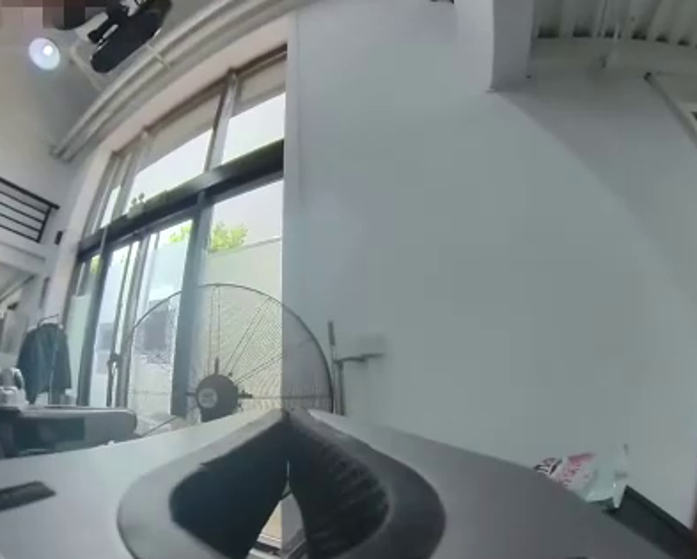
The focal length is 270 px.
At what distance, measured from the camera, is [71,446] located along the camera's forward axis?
0.113 metres

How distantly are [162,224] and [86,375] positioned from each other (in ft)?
6.267

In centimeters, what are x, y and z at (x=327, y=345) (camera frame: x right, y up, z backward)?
(-8.4, -27.5, -111.0)

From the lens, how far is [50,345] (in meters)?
1.681

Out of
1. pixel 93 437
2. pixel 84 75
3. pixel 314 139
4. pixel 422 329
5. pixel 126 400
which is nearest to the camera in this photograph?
pixel 93 437

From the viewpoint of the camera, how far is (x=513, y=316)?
986 millimetres

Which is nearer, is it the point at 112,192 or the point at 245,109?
the point at 245,109

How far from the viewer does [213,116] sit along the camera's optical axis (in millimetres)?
2600

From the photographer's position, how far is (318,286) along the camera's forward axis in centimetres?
120.4

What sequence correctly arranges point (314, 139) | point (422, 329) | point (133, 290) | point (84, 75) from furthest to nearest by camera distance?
point (84, 75)
point (133, 290)
point (314, 139)
point (422, 329)

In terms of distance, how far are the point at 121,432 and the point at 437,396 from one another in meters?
1.004

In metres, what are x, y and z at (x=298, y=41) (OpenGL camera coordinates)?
(-0.348, 2.238, -1.998)

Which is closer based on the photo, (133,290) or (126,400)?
(126,400)

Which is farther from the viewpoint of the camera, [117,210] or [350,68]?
[117,210]

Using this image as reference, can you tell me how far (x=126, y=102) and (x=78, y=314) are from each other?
326.9cm

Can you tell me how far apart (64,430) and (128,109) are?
4834 millimetres

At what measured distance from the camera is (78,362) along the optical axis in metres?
2.020

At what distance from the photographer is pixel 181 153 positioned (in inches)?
100.25

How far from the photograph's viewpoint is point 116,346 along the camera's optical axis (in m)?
1.906

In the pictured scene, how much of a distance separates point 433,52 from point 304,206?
4.599 ft

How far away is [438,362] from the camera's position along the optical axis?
100.0 cm

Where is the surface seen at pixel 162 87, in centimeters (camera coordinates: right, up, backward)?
(-239.8, 268.0, -259.7)

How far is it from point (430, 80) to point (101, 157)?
490.0 cm
